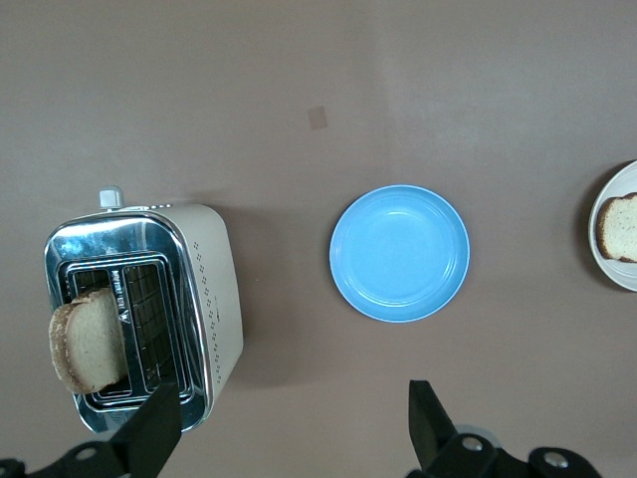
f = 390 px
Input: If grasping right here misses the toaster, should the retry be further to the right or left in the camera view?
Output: Left
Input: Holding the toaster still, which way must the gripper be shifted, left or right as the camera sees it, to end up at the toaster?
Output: Left
